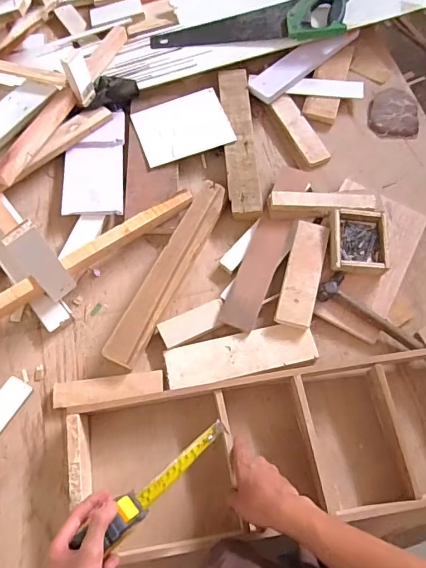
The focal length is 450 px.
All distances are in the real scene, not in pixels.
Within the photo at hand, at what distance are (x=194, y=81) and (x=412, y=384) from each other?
0.735m

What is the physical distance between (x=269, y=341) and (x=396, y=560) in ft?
1.222

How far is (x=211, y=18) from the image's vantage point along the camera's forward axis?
3.267ft

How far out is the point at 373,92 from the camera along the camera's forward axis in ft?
3.102

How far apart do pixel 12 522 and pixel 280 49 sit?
1.002 m

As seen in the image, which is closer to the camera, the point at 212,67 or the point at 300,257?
the point at 300,257

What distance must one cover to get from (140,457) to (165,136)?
1.953 feet

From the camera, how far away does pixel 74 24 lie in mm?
1051

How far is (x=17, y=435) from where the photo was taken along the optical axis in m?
0.691

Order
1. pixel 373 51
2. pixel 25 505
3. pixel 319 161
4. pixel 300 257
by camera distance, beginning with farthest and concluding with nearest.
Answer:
pixel 373 51
pixel 319 161
pixel 300 257
pixel 25 505

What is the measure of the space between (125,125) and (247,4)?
0.412m

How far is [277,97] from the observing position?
0.928m

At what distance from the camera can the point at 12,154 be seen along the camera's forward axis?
79.8 centimetres

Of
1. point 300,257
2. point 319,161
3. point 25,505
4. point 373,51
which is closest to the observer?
point 25,505

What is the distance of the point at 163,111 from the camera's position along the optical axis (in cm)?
92.1

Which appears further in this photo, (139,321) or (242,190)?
(242,190)

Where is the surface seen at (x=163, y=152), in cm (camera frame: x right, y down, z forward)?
(-9.9, -26.0, 87.8)

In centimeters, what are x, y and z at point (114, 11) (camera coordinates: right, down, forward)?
(-23.4, -64.6, 104.8)

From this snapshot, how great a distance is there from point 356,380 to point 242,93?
61.1cm

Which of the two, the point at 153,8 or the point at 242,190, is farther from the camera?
the point at 153,8

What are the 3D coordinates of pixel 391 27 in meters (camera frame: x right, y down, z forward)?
(0.799, -1.151, 1.983)

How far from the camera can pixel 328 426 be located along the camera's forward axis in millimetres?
703

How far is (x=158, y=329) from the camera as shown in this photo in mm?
740
